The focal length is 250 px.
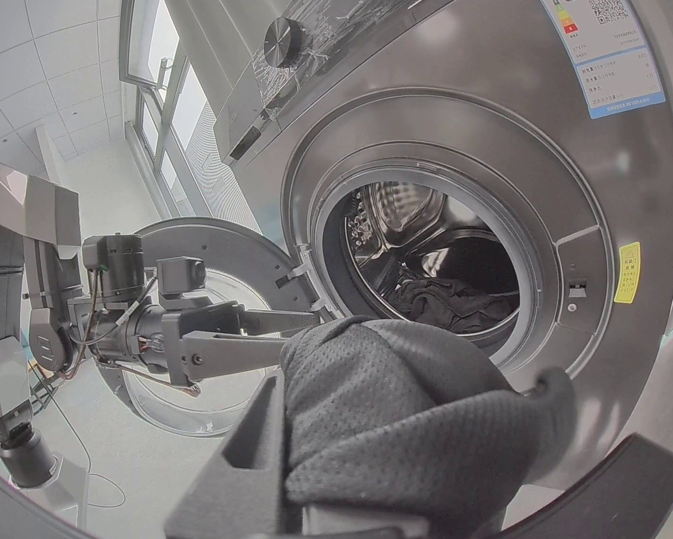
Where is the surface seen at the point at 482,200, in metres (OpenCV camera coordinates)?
(0.130, -0.057, 0.202)

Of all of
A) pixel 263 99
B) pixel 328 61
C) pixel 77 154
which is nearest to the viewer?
pixel 328 61

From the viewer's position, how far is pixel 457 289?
1.548 feet

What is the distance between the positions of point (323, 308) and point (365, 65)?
1.306 feet

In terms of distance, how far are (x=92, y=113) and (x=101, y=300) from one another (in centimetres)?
356.4

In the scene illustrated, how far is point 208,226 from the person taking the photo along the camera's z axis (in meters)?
0.366

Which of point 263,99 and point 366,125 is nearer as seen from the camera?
point 366,125

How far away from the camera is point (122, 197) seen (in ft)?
8.381

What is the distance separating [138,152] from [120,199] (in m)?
0.727

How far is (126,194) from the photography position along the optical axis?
2588 mm

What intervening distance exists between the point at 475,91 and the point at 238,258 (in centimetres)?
38.2

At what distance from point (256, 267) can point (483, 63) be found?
39.4 cm

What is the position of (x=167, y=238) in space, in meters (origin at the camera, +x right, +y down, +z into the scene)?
(-0.273, -0.046, 0.341)

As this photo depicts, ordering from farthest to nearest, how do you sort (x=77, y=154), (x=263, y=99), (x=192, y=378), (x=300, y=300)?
(x=77, y=154) > (x=300, y=300) > (x=263, y=99) > (x=192, y=378)

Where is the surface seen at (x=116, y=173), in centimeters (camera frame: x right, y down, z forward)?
(-306.9, -130.8, 246.7)

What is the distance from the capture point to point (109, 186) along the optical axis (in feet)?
7.919

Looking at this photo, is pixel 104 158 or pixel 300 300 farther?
pixel 104 158

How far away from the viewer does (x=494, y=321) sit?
39.4cm

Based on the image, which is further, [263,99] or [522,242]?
[263,99]

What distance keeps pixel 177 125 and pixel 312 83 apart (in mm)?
2588

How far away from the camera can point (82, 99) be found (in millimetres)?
1403

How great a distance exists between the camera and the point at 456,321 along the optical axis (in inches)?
17.49

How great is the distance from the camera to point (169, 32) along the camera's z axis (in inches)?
44.18
